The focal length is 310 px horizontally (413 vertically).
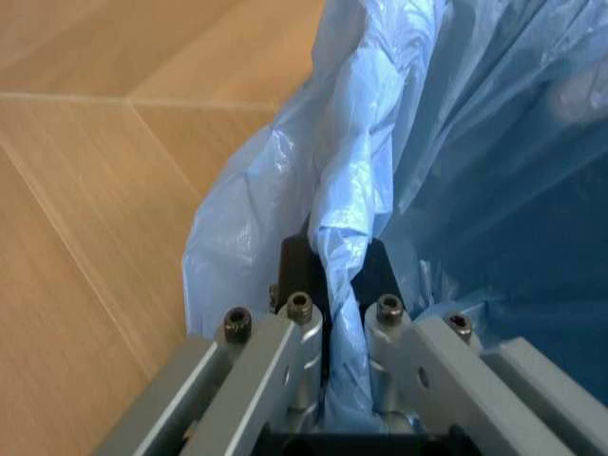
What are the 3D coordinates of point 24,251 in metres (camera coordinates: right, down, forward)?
(-0.301, 0.018, 0.327)

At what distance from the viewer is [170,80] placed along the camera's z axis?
16.37 inches

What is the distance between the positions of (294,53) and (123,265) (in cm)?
31.7

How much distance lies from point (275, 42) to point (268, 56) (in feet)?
0.08

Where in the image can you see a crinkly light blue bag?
(456, 142)

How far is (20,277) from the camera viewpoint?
31.9cm

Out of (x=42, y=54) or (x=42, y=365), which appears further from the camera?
(x=42, y=54)

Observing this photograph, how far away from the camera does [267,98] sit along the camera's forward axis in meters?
0.42

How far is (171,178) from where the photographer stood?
372 millimetres

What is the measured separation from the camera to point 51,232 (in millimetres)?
336

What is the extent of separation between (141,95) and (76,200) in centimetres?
13.0

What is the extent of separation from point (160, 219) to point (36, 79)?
0.750ft

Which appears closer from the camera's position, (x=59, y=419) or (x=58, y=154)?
(x=59, y=419)

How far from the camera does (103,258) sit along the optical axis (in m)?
0.33

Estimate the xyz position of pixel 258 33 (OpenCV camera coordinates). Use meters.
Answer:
(-0.065, -0.221, 0.458)

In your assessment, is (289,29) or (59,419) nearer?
(59,419)

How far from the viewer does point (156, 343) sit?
31.4cm

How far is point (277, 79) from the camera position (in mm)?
436
